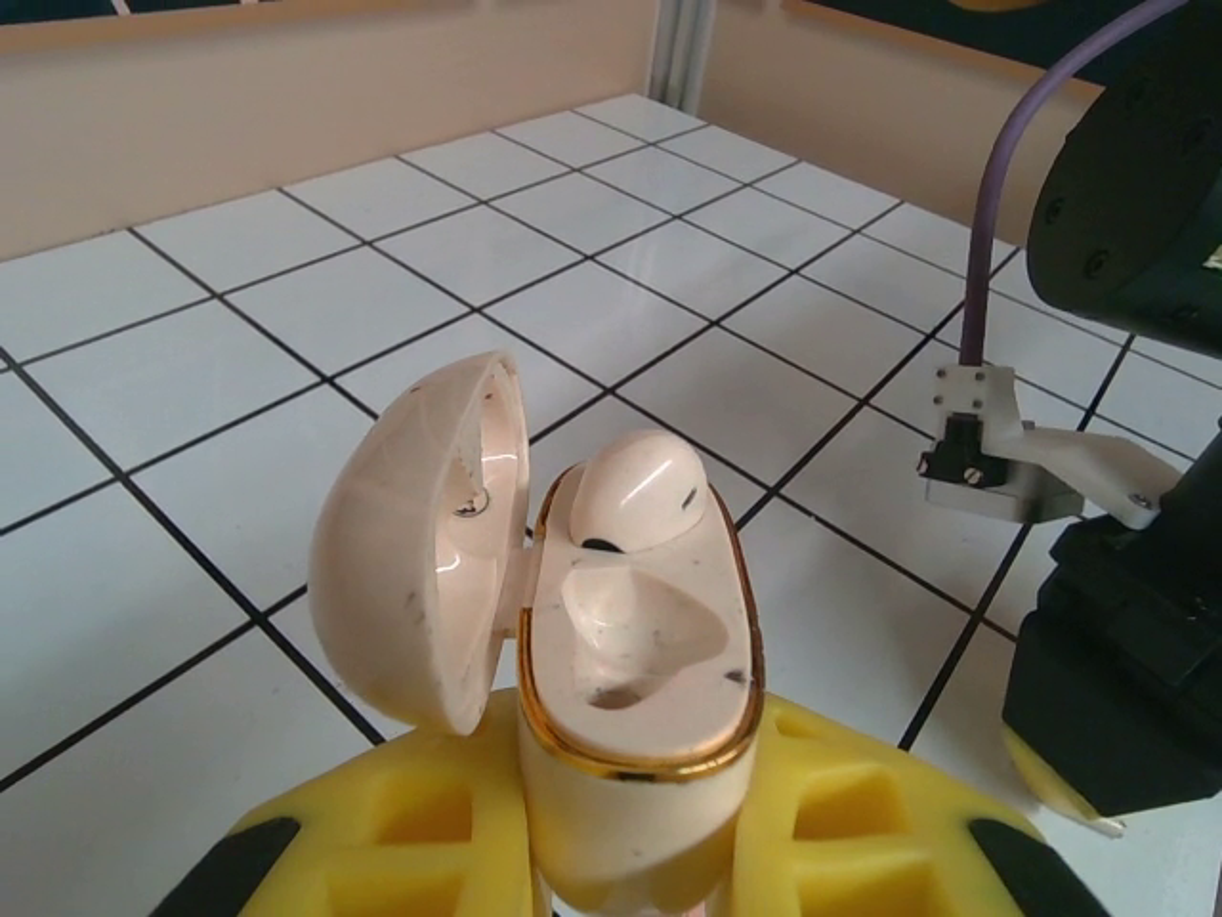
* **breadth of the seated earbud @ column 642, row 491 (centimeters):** 1.5
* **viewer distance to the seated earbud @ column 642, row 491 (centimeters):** 8.2
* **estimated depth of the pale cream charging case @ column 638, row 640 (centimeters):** 7.5
